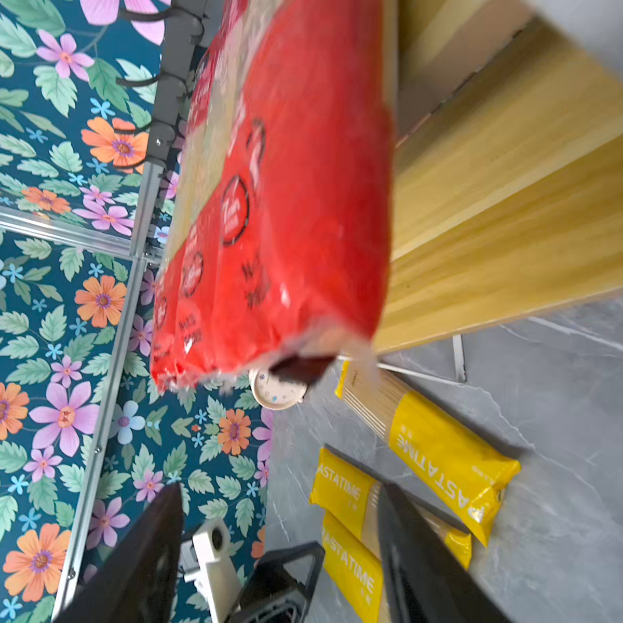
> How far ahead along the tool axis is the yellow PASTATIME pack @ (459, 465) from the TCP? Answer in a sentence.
Projected onto the approach axis, the distance from the fingertips to the yellow PASTATIME pack @ (459, 465) comes to 19.9 cm.
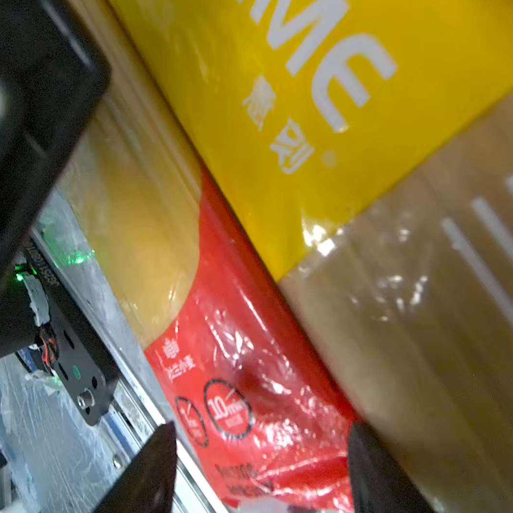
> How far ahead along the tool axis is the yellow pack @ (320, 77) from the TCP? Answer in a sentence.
Projected onto the approach axis, the distance from the fingertips to the yellow pack @ (320, 77) comes to 1.5 cm.
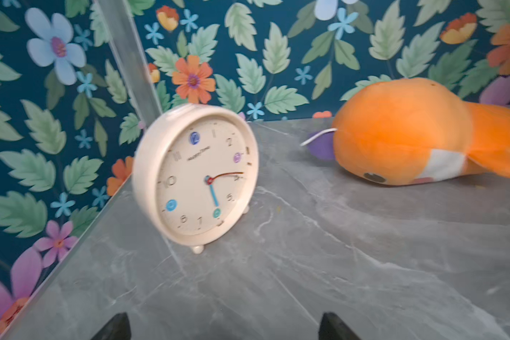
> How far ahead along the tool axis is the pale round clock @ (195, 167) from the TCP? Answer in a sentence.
Projected onto the approach axis, the distance from the fingertips to the pale round clock @ (195, 167) comes to 14.0 cm.
